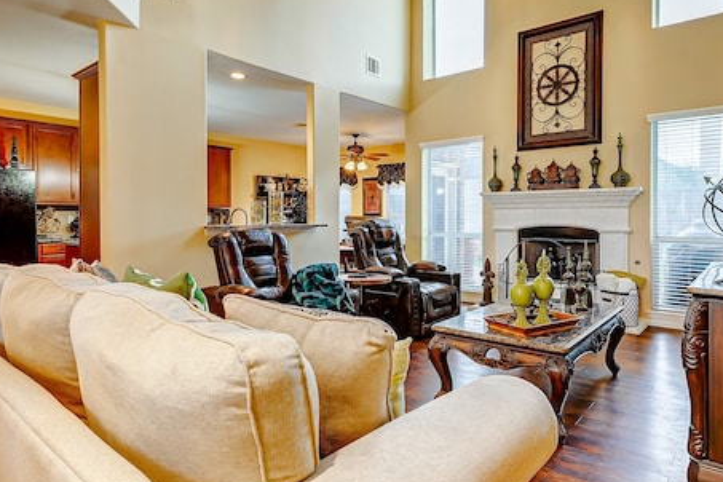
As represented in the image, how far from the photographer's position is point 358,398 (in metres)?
1.02

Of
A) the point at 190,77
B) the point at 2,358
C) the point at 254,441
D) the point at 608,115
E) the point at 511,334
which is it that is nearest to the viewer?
the point at 254,441

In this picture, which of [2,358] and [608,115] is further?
[608,115]

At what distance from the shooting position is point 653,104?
5.28 m

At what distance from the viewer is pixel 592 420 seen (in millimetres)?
2762

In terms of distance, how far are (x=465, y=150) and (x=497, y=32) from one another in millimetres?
1557

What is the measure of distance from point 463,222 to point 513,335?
4487mm

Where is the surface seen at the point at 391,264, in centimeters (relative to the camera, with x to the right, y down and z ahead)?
(35, 27, 564)

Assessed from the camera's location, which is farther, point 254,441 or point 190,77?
point 190,77

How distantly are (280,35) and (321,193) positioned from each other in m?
1.74

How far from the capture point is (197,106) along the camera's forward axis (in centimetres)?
472

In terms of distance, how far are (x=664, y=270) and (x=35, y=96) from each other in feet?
25.2

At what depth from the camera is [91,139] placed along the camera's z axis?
4.75 metres

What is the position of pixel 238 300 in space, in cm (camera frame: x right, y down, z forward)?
(-32, 16, 132)

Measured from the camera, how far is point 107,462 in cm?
77

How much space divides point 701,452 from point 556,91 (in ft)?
16.2

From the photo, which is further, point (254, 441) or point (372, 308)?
point (372, 308)

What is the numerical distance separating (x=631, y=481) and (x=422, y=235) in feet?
17.8

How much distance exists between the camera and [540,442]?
114 centimetres

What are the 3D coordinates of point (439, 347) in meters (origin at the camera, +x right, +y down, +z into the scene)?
(0.47, 0.64, 2.94)

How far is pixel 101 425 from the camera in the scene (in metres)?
0.95

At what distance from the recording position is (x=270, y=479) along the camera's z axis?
2.57 ft

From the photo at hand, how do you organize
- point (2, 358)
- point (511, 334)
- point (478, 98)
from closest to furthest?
1. point (2, 358)
2. point (511, 334)
3. point (478, 98)
